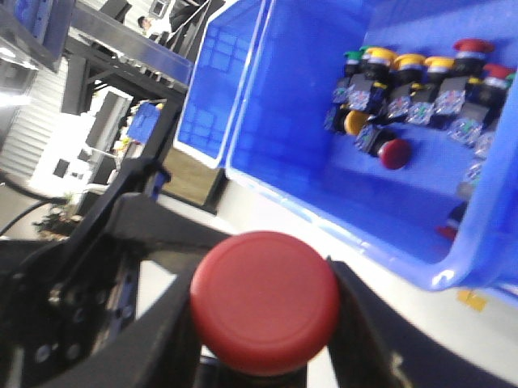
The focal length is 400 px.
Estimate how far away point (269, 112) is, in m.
0.596
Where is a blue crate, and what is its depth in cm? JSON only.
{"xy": [205, 125], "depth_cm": 97.3}
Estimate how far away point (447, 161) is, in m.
0.414
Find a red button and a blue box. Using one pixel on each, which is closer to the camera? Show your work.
Red button: at (265, 301), depth ≈ 8.9 cm
Blue box: at (385, 212), depth ≈ 48.1 cm
Compare the depths: 8.9 < 48.1
Answer: red button
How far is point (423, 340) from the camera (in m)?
0.075
